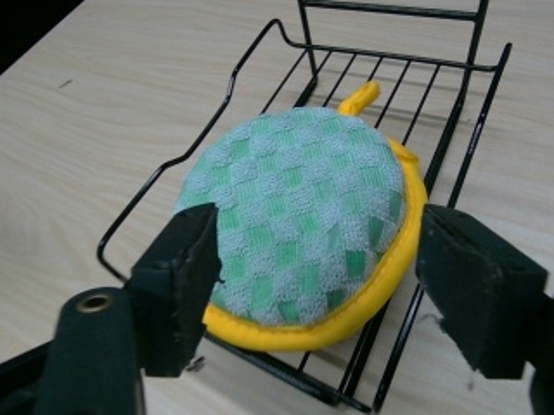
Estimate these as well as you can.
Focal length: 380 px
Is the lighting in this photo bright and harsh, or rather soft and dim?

Rather soft and dim

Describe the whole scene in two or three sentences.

A round green and pale grey checkered scrubbing sponge with yellow trim rests on a black wire rack. The rack sits on a light surface with a wood-grain look. Two dark gripper fingers reach in from the left and right, on either side of the sponge.

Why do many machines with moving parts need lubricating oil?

Oil reduces friction between the moving parts, which limits wear and heat.

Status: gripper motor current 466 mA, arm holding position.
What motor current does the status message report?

466 mA

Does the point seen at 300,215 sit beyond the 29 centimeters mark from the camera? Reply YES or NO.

NO

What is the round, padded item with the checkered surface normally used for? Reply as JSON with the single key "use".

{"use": "scrubbing and cleaning dishes or surfaces"}

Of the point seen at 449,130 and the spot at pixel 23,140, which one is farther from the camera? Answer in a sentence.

The farther one is the spot at pixel 23,140.

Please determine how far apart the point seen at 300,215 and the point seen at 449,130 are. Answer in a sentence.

The distance is about 13.8 centimeters.

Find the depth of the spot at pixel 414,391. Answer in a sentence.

I'd estimate 16.6 centimeters.

